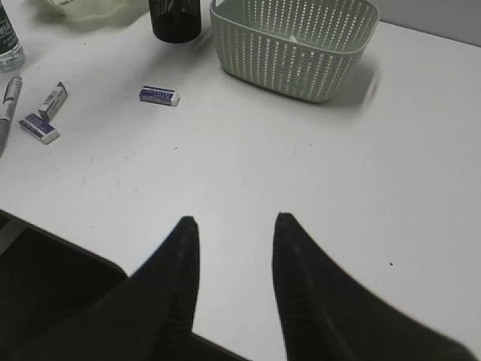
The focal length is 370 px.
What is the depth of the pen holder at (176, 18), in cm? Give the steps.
Real size ~ 7.4 cm
Opposite edges: (152, 21), (201, 21)
Size in the image = 201 - 152 = 49 px
Depth = focal length * real size / size in the image = 370 * 7.4 / 49 = 55.9 cm
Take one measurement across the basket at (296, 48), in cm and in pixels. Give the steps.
Real size ~ 18.8 cm
Opposite edges: (217, 51), (363, 51)
Size in the image = 363 - 217 = 146 px
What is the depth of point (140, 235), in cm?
36.7
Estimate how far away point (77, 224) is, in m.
0.373
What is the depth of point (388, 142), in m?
0.463
